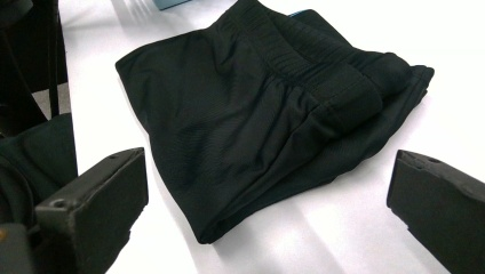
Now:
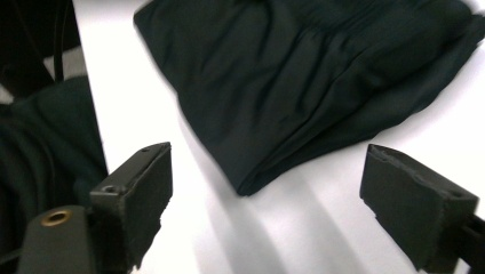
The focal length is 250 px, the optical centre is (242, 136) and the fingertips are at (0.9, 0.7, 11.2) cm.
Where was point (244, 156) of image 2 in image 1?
[206, 205]
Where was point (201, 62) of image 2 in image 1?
[175, 109]
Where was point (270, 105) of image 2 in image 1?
[233, 155]
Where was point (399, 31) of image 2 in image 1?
[347, 88]
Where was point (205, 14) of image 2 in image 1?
[180, 62]
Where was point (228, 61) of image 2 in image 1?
[198, 108]
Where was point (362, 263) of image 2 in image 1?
out of view
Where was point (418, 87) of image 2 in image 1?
[367, 136]
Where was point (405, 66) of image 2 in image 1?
[354, 119]
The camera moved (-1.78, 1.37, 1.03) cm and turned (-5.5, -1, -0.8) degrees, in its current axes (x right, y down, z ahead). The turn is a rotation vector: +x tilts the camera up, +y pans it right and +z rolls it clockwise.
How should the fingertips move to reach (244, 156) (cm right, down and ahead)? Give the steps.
Same point in image 1: (206, 205)
Lens distortion: small
With the camera's turn undone = (206, 205) rotated by (5.5, 1, 0.8) degrees = (210, 179)
Disparity in x = 210 − 244 = -34 px
Pixels from centre = 210 − 242 = -32 px
Depth = (focal length × move right − pixels from centre × move ahead) ÷ disparity = (250 × (-1.78) − (-32) × 1.03) ÷ (-34) = (-445 − (-32.96)) ÷ (-34) = -412.04 ÷ (-34) = 12.1 cm
Right of the camera = (x − centre x) × depth ÷ focal length = (244 − 242) × 12.1 ÷ 250 = 0.1 cm
Down from the camera = (y − centre y) × depth ÷ focal length = (156 − 136) × 12.1 ÷ 250 = 1.0 cm
From the fingertips = (right, down, depth) − fingertips = (0.1, 1.0, 12.1) − (0.9, 0.7, 11.2) = (-0.8, 0.3, 0.9) cm
Is that point where the fingertips would close? maybe
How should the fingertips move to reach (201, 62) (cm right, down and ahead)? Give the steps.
Same point in image 1: (175, 109)
Lens distortion: small
With the camera's turn undone = (175, 109) rotated by (5.5, 1, 0.8) degrees = (179, 84)
Disparity in x = 179 − 201 = -22 px
Pixels from centre = 179 − 242 = -63 px
Depth = (focal length × move right − pixels from centre × move ahead) ÷ disparity = (250 × (-1.78) − (-63) × 1.03) ÷ (-22) = (-445 − (-64.89)) ÷ (-22) = -380.11 ÷ (-22) = 17.3 cm
Right of the camera = (x − centre x) × depth ÷ focal length = (201 − 242) × 17.3 ÷ 250 = -2.8 cm
Down from the camera = (y − centre y) × depth ÷ focal length = (62 − 136) × 17.3 ÷ 250 = -5.1 cm
From the fingertips = (right, down, depth) − fingertips = (-2.8, -5.1, 17.3) − (0.9, 0.7, 11.2) = (-3.7, -5.8, 6.1) cm
Is that point where the fingertips would close? no
